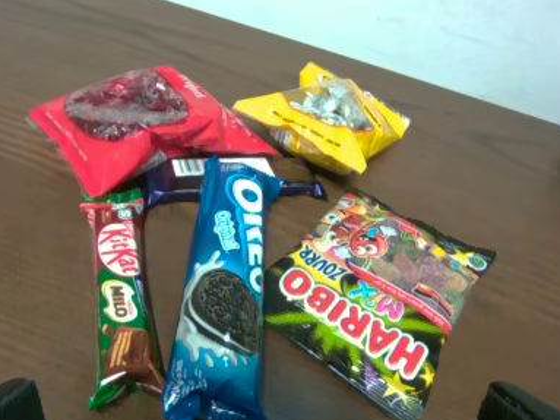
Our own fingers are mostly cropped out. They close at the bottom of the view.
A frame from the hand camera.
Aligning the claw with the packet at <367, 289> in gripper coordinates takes 7 centimetres right and 9 centimetres down.
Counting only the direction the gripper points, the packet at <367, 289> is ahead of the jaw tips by 18 centimetres.
